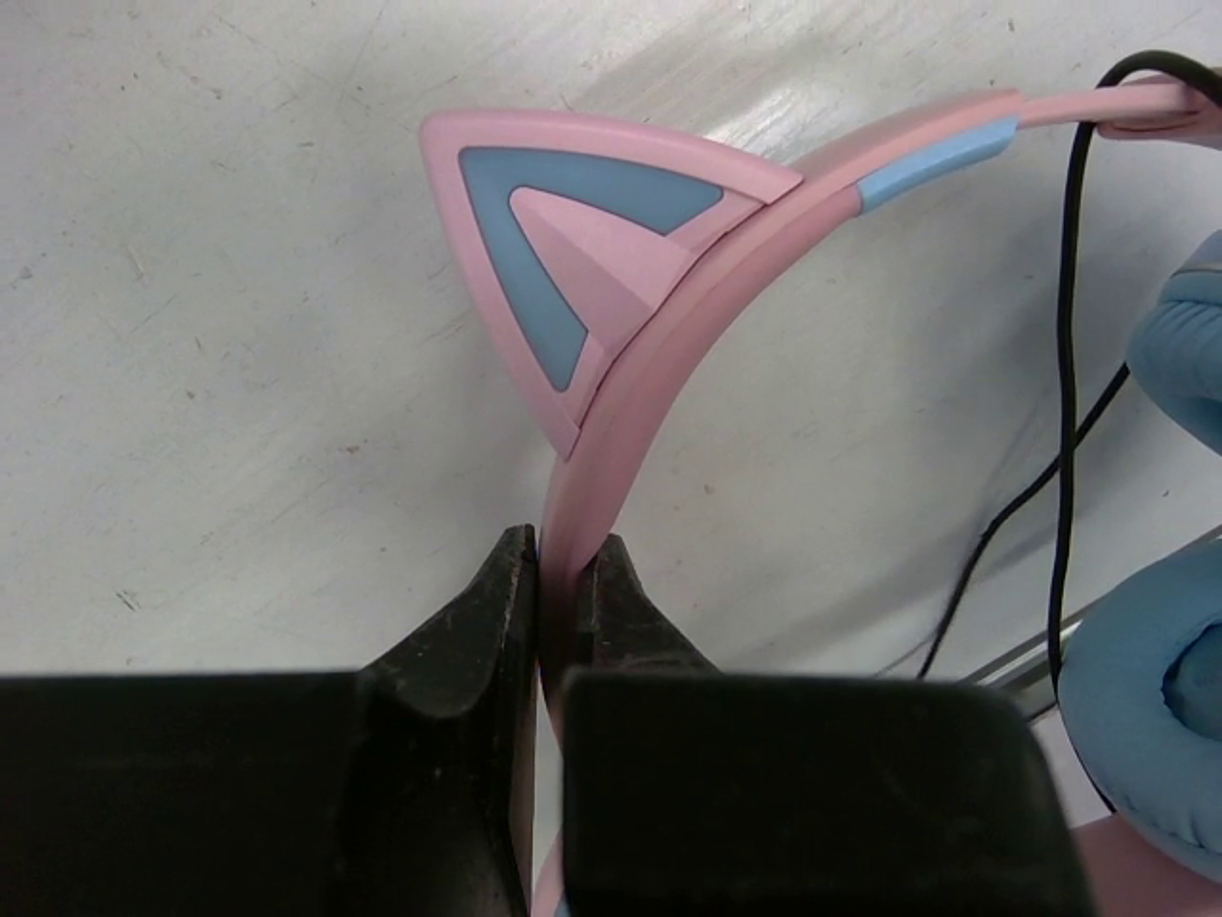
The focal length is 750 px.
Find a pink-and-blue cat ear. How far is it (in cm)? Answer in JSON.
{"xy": [579, 218], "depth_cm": 10.6}
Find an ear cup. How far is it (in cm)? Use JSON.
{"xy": [1138, 686], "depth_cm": 16.1}
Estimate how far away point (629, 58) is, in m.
0.143
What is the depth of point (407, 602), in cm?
19.5
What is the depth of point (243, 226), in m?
0.143
